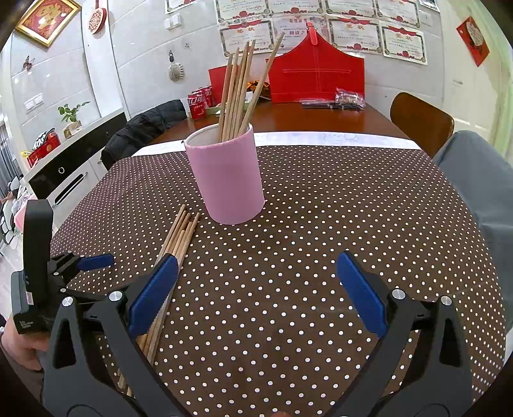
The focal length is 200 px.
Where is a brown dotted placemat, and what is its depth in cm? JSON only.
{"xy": [264, 332], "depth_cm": 14.2}
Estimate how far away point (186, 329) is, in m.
0.148
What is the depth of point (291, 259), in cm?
19.6
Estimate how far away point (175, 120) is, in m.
0.805
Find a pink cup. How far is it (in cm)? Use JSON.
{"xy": [227, 170], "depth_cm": 20.4}
